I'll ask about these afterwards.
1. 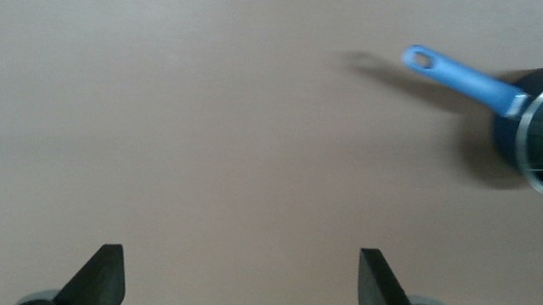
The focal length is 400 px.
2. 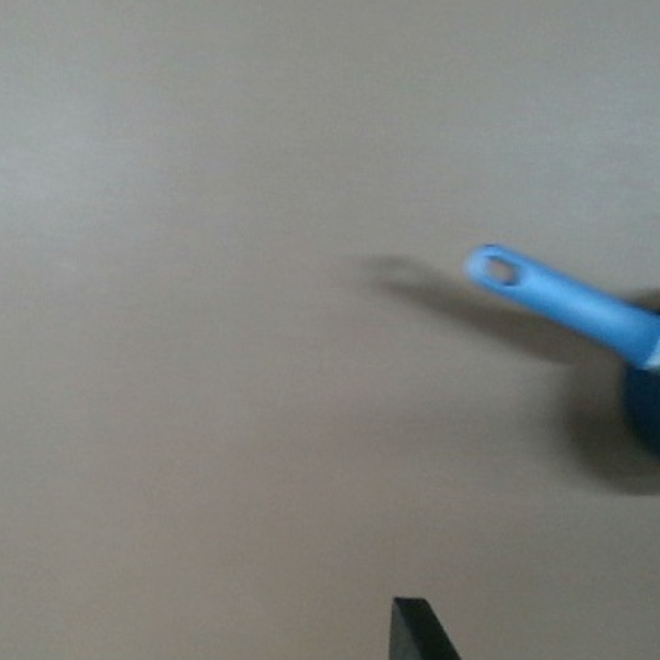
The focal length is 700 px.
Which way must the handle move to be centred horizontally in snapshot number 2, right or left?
Left.
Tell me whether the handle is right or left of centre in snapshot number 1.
Right.
